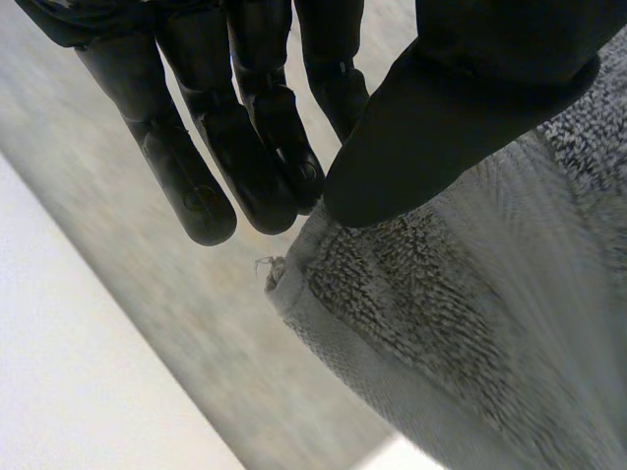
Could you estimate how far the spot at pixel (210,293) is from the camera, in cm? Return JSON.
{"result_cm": 69.2}
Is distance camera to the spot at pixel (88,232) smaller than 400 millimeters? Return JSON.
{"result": false}
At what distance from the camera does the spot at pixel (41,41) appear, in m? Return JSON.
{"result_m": 0.728}
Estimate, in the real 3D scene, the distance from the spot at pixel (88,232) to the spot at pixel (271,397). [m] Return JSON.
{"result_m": 0.445}
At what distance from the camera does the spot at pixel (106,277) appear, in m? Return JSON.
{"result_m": 0.691}
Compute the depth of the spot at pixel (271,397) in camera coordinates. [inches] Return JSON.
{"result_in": 26.8}
